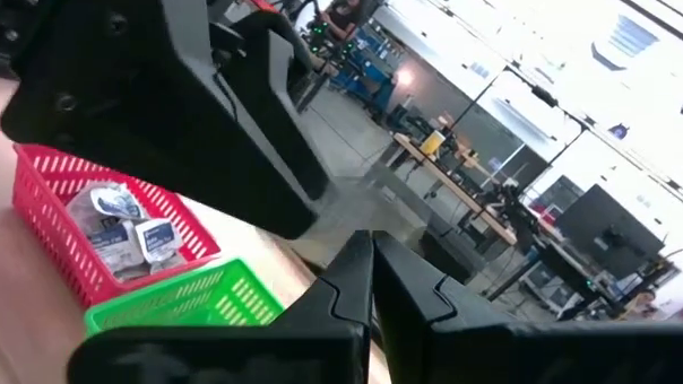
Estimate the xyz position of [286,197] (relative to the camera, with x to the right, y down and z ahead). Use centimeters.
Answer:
(-1.6, 0.1, 10.7)

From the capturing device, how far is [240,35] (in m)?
0.159

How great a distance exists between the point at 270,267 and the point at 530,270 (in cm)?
335.6

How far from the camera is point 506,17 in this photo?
393.3 centimetres

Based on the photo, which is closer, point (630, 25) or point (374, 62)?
point (630, 25)

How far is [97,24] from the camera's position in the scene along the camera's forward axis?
84 millimetres

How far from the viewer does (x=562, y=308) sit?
3.683 metres

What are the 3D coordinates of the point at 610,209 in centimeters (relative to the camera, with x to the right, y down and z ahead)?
(208.1, 13.6, 280.5)

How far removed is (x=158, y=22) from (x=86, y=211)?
273 mm

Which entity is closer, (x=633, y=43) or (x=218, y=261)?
(x=218, y=261)

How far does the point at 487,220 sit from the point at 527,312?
65.76 inches

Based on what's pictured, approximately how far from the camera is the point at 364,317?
61 millimetres

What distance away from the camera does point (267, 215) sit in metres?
0.109

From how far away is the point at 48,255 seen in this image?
289mm

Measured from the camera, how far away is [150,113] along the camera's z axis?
0.329ft

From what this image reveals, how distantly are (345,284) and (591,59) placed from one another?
181.48 inches

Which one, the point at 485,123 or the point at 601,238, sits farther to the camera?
the point at 485,123

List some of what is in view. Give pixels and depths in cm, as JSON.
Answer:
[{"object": "red bin", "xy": [126, 229], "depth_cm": 30.8}]
